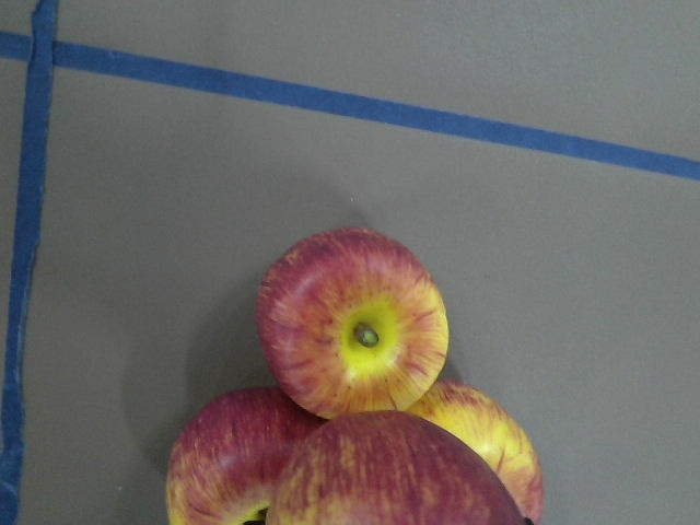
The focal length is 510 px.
Q1. depth check: point 258,463 vs point 483,226, which is farther
A1. point 483,226

Q2. What's the camera's distance to point 435,83? Round it. Write numbers in words.
A2. twenty-two centimetres

Q3. Distance between point 483,226 and point 115,413 please
Round it. Write numbers in words.
A3. eighteen centimetres

Q4. Give me the direct distance from point 435,83 to point 8,65. Round it. Write numbers in words.
A4. seventeen centimetres

Q5. Order point 8,65 and point 459,339 by distance to the camera: which is closest?
A5. point 8,65

Q6. please estimate depth for point 115,413
Round it. Write numbers in words.
A6. twenty-one centimetres

Q7. Measure the straight-line distance from point 258,463 to point 31,366. Round it. Write numbers in words.
A7. eleven centimetres

